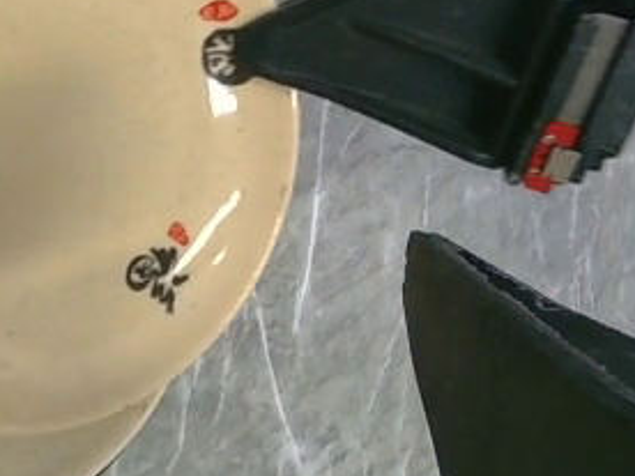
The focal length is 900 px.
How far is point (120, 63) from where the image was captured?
0.25m

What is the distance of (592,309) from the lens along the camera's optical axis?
56.2 cm

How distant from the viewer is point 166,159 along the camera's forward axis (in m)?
0.26

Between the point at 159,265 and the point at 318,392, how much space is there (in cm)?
14.1

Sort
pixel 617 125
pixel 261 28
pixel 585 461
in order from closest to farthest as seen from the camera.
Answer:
pixel 585 461 < pixel 617 125 < pixel 261 28

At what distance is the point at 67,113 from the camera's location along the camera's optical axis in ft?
0.79

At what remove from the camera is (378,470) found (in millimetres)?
419

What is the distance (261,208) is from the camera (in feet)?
0.89

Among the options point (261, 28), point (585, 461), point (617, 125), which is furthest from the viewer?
point (261, 28)

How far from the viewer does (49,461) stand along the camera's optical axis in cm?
24.5

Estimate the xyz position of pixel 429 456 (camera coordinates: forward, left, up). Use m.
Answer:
(0.447, -0.050, -0.101)

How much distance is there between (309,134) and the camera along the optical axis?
0.37 metres

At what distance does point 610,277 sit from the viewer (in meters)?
0.58

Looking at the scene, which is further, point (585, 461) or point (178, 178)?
point (178, 178)

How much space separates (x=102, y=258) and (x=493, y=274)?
0.16 m

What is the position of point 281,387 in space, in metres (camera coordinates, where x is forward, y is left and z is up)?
(0.369, 0.015, -0.059)

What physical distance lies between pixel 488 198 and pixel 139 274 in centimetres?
25.4

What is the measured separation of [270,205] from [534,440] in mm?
179

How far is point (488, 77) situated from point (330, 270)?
0.16 metres

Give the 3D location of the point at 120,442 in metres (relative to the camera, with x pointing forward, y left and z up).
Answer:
(0.262, 0.057, -0.059)

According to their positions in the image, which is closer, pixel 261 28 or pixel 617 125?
pixel 617 125

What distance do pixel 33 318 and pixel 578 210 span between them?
1.238 ft

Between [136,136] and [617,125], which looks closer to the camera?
[617,125]
